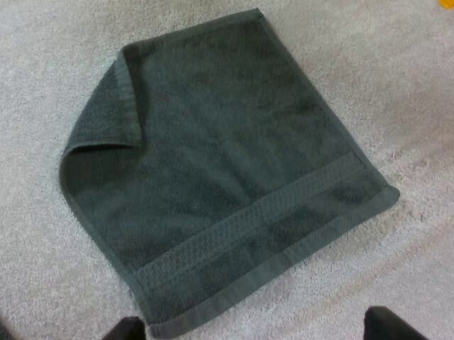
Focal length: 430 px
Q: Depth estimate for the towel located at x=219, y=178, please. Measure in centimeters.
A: I'd estimate 39.0 centimeters.
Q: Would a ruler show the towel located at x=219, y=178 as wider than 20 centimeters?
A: yes
